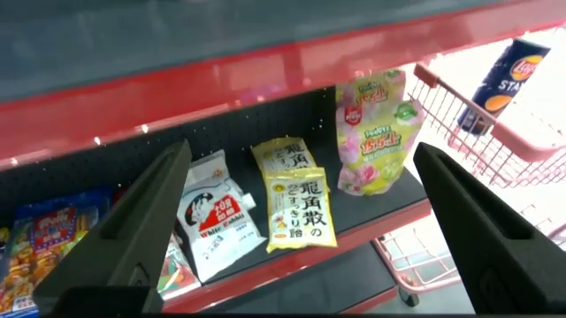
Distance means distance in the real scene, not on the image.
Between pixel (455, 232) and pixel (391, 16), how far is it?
22.5 cm
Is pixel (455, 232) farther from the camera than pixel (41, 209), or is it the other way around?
Pixel (41, 209)
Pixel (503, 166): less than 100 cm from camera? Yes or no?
Yes
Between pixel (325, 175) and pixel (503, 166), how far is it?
34.2 cm
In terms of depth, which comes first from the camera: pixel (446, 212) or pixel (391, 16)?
Pixel (446, 212)
